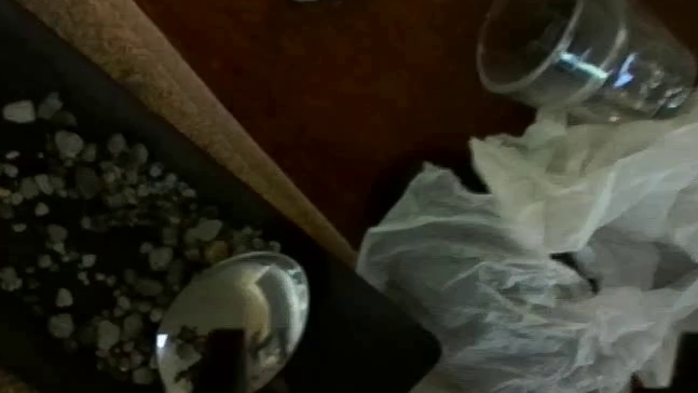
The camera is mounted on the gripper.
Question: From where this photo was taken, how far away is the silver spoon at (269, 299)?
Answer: About 267 millimeters

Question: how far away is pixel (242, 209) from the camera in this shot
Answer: About 272 millimeters

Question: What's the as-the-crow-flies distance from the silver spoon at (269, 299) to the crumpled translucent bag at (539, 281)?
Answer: About 94 millimeters

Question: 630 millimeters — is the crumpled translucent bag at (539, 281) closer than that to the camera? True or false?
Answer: True

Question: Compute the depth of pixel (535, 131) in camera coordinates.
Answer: About 289 millimeters

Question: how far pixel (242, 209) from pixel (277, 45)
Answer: About 63 millimeters

